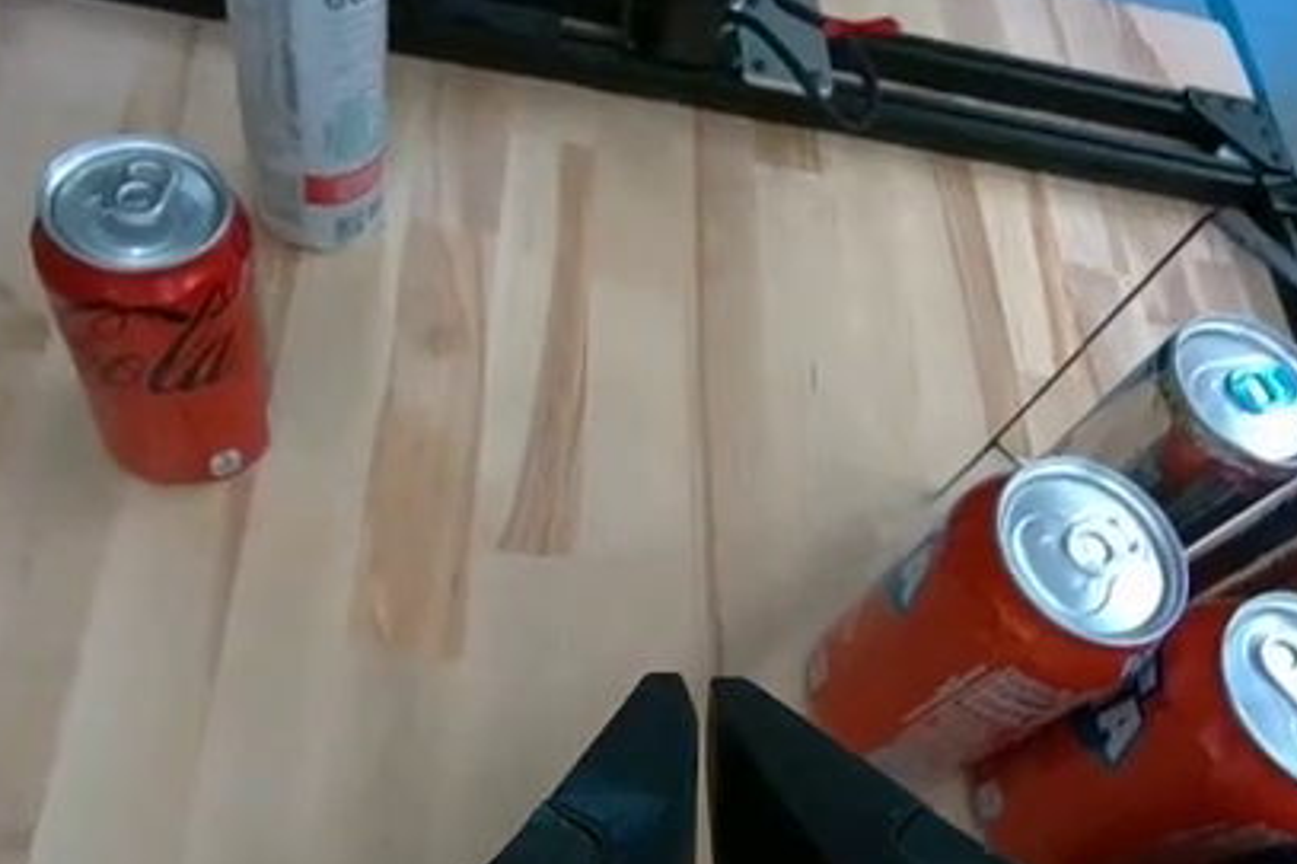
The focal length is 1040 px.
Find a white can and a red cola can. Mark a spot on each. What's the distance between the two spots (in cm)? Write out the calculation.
White can: pixel (285, 103), depth ≈ 39.3 cm
Red cola can: pixel (1218, 422), depth ≈ 28.3 cm
Difference across the image ≈ 32.2 cm
Depth difference = 39.3 - 28.3 = 11.0 cm
Straight-line distance = √(difference across the image² + depth difference²) = √(32.2² + 11.0²) = 34.0 cm
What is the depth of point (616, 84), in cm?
54.9
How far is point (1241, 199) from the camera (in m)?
0.615
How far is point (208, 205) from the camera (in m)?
0.314
